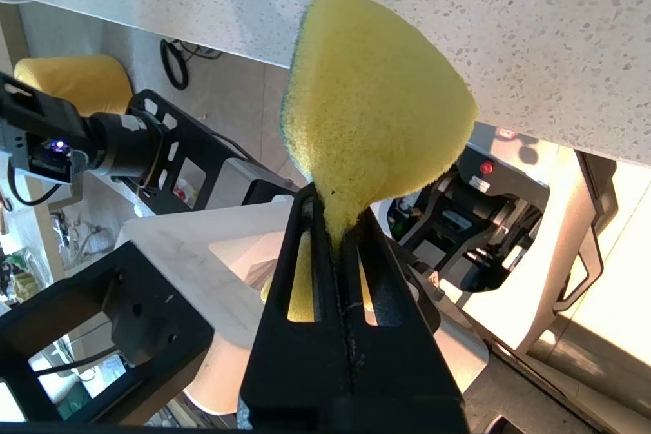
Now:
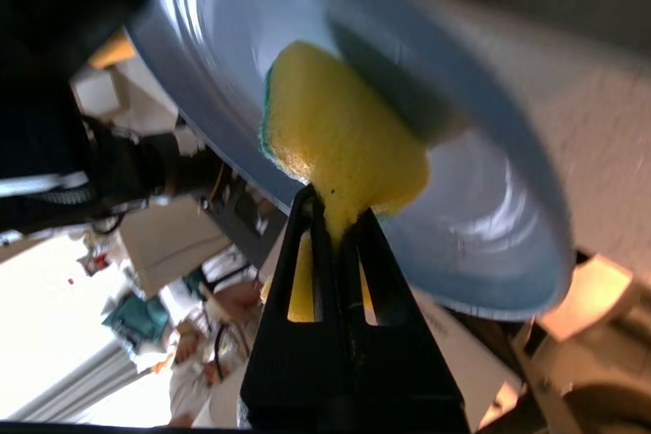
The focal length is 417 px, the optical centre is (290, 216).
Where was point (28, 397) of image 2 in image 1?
out of view
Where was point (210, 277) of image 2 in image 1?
hidden
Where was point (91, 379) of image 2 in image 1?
out of view
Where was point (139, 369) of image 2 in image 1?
out of view
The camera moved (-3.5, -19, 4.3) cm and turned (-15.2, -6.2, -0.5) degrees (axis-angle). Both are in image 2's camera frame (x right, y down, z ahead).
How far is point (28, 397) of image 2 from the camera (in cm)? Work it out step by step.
Match in image 1: out of view, so can't triangulate
Depth by eye ≈ 387.5 cm
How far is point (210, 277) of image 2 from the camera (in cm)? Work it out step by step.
Match in image 1: hidden, so can't triangulate
Depth by eye ≈ 218.3 cm
